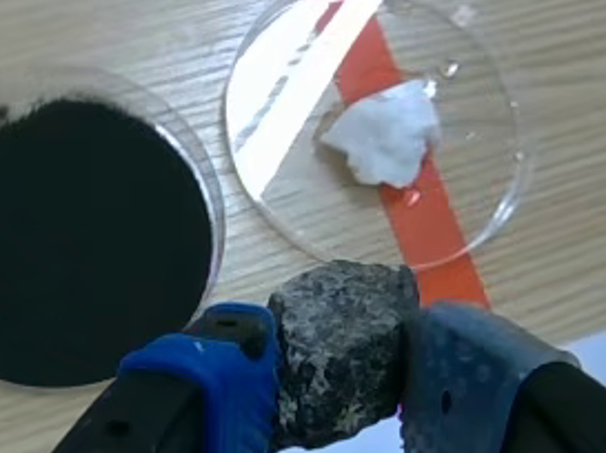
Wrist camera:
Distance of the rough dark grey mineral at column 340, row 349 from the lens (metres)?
~0.144 metres
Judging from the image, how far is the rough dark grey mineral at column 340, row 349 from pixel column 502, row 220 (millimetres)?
~137 millimetres
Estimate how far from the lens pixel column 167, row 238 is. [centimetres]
~24.0 centimetres
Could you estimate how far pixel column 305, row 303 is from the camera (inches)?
~5.9 inches
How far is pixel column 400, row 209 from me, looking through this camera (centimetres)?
~26.1 centimetres
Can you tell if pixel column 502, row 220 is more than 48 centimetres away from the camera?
no
